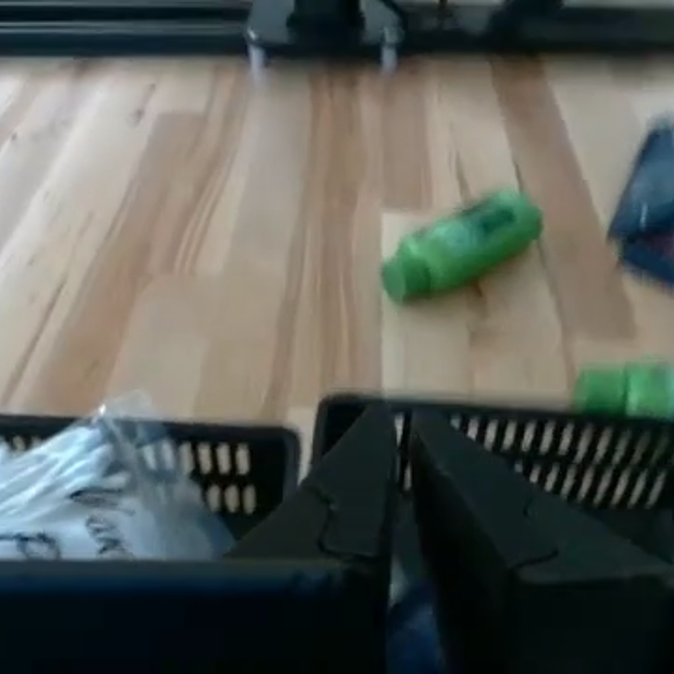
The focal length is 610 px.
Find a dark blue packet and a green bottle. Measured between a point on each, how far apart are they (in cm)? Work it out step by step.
Dark blue packet: pixel (648, 206), depth: about 34.6 cm
Green bottle: pixel (478, 236), depth: about 32.5 cm
Gap in the image plane: about 10.5 cm
Depth gap = 34.6 - 32.5 = 2.1 cm
Straight-line distance = sqrt(gap in the image plane^2 + depth gap^2) = sqrt(10.5^2 + 2.1^2) = 10.7 cm
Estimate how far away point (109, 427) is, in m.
0.206
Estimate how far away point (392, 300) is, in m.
0.325
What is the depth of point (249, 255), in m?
0.352
